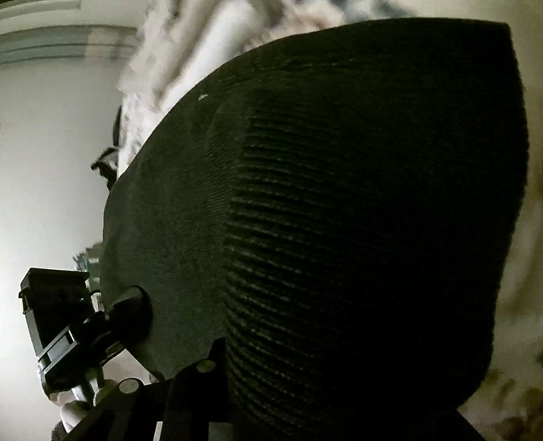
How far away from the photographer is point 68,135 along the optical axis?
150.8cm

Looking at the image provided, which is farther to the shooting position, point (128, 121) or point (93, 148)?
point (93, 148)

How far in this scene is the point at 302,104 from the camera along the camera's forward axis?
0.293 feet

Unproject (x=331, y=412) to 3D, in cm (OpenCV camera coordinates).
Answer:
(1.8, 5.7, 5.9)

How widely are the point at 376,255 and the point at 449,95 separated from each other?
72mm

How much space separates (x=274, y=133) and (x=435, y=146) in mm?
57

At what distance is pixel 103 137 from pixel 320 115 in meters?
2.244

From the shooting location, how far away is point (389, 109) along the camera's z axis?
0.080m

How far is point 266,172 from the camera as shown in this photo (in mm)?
84

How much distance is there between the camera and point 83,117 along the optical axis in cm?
155.9

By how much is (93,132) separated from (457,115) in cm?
229.4

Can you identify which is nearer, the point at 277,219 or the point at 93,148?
the point at 277,219

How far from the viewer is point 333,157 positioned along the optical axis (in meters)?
0.080

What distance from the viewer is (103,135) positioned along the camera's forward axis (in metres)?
1.705

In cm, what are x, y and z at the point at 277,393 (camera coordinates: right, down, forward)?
(0.2, 5.2, 6.6)

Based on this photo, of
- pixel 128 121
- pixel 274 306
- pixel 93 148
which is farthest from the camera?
pixel 93 148

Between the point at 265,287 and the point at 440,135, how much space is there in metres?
0.080

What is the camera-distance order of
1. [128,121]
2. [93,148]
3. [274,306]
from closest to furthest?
[274,306] → [128,121] → [93,148]

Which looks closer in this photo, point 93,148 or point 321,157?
point 321,157

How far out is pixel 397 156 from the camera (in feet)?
0.252

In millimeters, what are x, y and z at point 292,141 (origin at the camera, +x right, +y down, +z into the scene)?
(7, -27, 84)

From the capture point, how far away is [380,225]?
7.3cm
